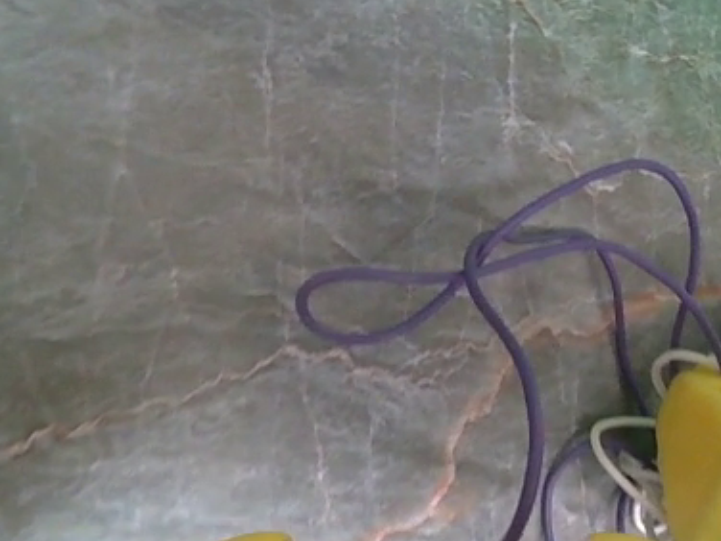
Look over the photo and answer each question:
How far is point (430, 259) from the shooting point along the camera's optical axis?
140mm

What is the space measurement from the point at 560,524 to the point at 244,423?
0.080 m

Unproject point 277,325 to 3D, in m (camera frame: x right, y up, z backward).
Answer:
(-0.014, -0.009, -0.126)

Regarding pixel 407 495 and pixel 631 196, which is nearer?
pixel 407 495

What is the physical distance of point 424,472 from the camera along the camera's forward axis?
0.144m

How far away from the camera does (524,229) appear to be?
0.150 meters

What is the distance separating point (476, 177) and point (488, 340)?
0.032m

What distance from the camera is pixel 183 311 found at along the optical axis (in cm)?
11.9

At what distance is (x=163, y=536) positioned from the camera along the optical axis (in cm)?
12.0

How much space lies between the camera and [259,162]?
0.402 ft

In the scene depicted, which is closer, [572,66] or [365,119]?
[365,119]

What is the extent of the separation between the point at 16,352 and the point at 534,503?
106mm

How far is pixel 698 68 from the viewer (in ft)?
0.563

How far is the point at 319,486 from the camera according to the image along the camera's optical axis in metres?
0.133

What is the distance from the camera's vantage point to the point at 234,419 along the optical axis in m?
0.124

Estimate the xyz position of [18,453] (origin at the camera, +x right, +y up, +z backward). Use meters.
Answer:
(-0.048, -0.026, -0.110)

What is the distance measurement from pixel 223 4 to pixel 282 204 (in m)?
0.032

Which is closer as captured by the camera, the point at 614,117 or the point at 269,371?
the point at 269,371

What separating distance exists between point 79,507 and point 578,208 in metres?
0.109

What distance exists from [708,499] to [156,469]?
0.092 m

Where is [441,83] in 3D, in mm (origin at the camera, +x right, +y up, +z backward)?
(15, 34, -138)
